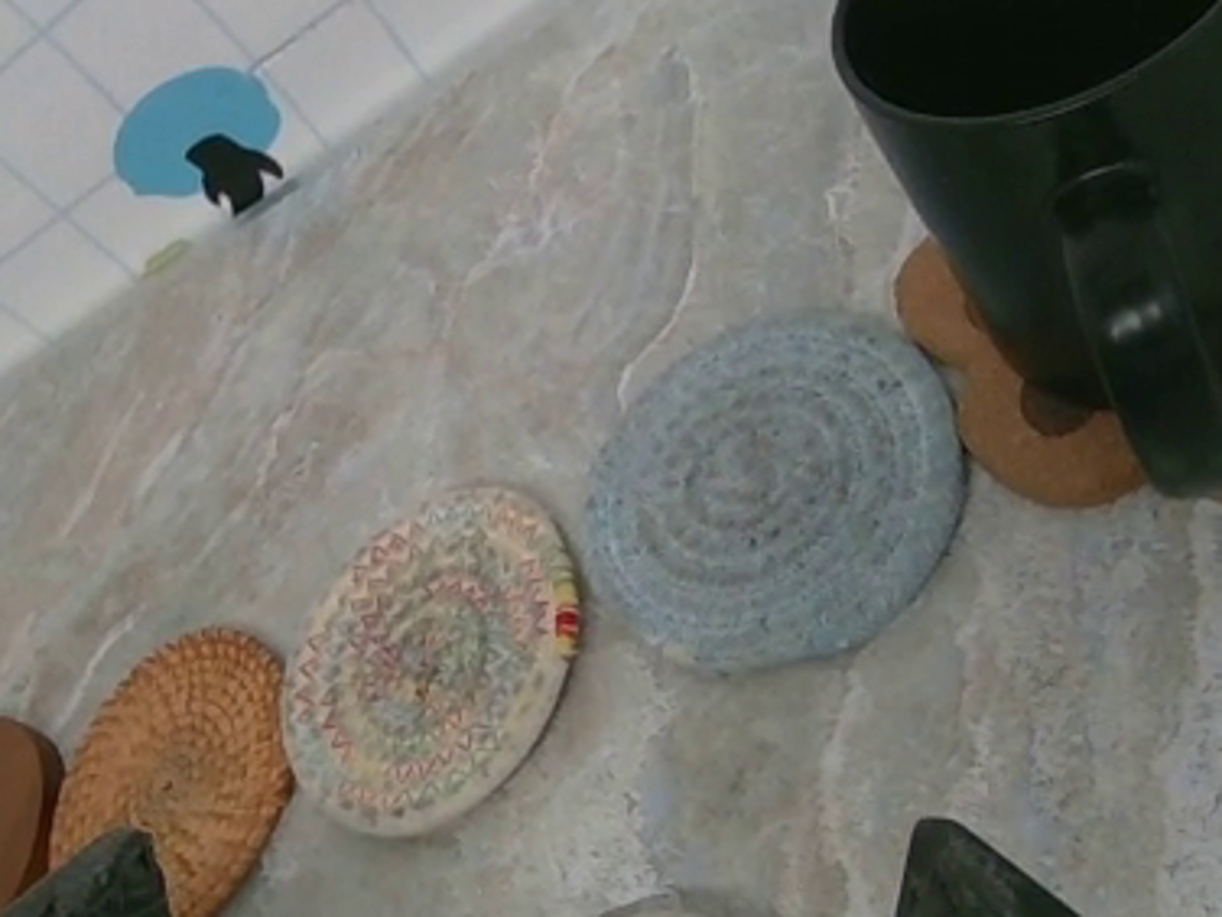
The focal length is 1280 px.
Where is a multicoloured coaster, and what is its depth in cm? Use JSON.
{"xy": [437, 655], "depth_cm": 36.6}
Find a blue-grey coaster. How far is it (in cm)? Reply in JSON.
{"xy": [775, 492], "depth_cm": 32.6}
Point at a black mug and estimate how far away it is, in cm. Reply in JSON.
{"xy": [1070, 37], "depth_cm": 27.5}
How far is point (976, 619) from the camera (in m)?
0.284
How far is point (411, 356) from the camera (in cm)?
46.2
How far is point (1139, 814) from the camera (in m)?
0.244
